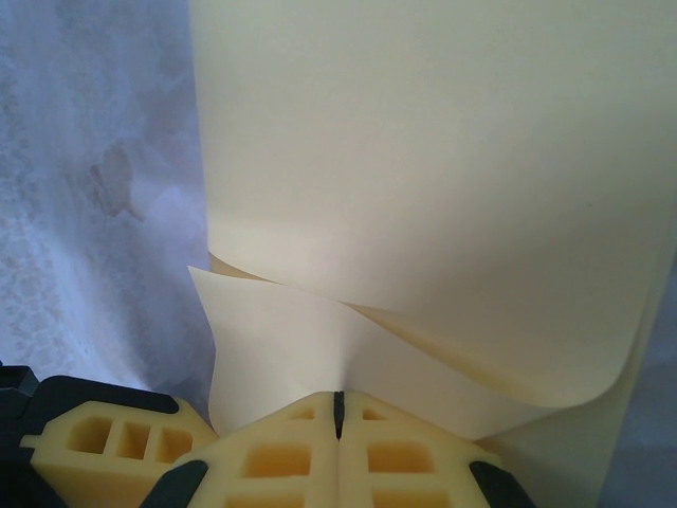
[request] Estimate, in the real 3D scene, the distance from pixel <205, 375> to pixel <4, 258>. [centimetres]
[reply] Around 32cm
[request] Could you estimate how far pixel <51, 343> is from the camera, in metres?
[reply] Around 0.30m
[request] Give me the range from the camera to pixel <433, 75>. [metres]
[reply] Around 0.06m
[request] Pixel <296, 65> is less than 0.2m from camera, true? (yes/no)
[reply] Yes
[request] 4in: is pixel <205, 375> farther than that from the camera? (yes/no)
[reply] Yes
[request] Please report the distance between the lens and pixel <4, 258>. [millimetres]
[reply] Around 348mm
